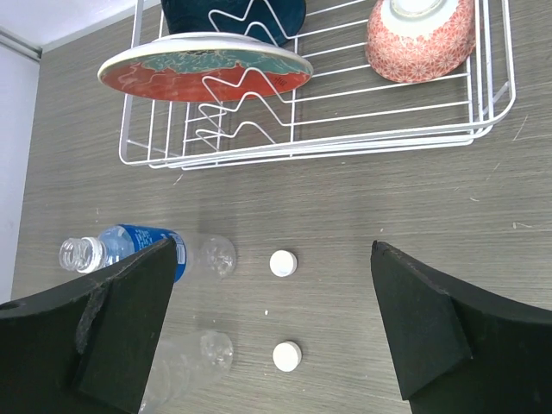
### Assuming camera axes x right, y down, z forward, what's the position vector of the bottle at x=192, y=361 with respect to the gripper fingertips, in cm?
(-8.8, 15.0, 21.3)

